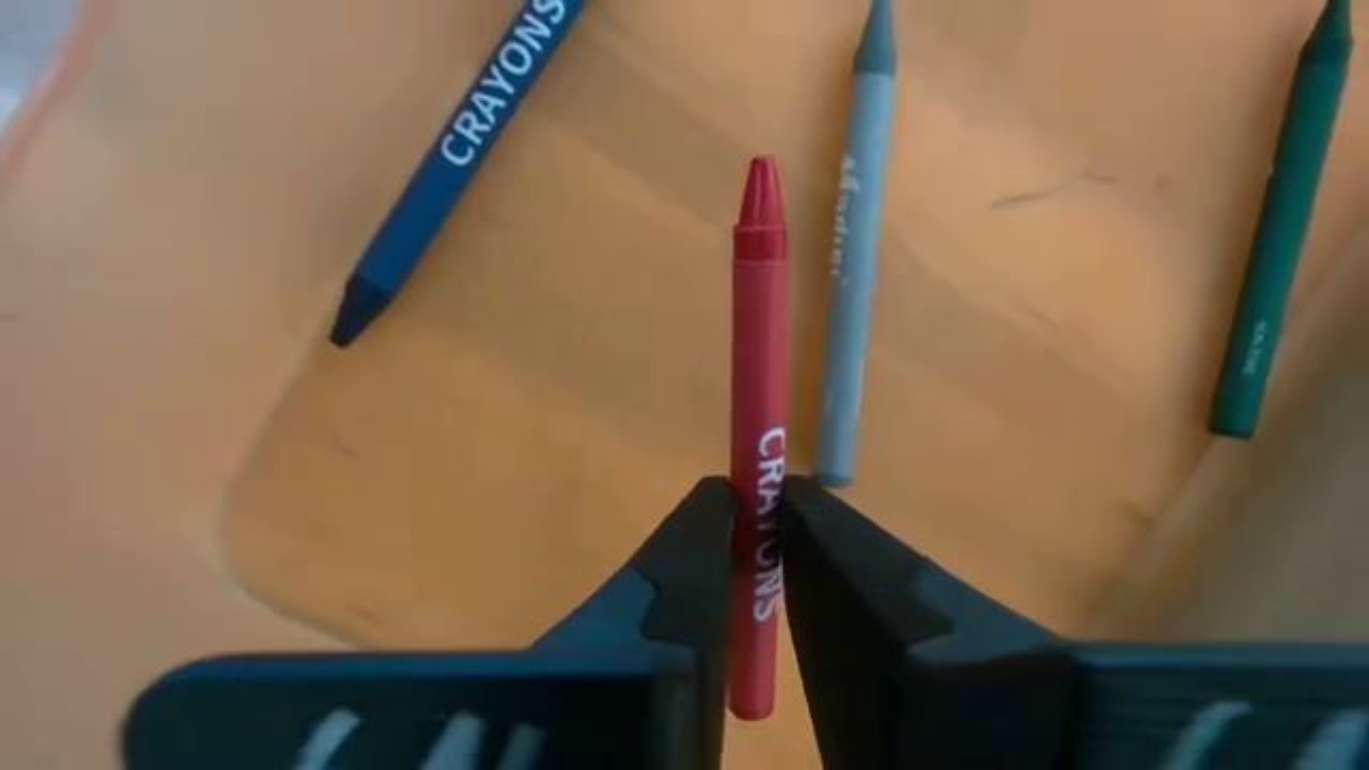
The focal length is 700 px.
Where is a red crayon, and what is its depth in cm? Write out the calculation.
Position in the image: (758, 234)
Opposite edges: (753, 719), (764, 157)
Size in pixels = sqrt((764 - 753)^2 + (719 - 157)^2) = 562 px
Physical size: about 8.2 cm
Depth = focal length * physical size / size in pixels = 700 * 8.2 / 562 = 10.2 cm
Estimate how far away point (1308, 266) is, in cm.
14.8
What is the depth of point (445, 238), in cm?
12.5
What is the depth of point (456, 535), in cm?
13.4
